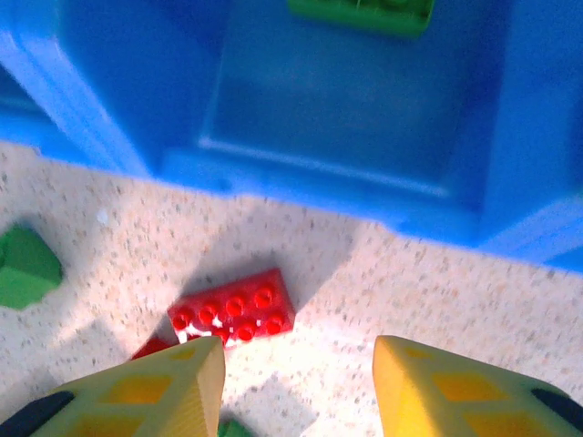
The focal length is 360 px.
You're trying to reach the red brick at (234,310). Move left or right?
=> Left
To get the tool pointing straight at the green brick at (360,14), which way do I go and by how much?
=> 3.0 centimeters right, 8.6 centimeters up
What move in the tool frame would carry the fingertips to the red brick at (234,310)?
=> 3.2 centimeters left, 5.2 centimeters down, 7.8 centimeters forward
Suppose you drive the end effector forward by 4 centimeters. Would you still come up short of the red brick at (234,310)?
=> Yep
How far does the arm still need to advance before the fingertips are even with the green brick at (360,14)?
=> 12.4 centimeters
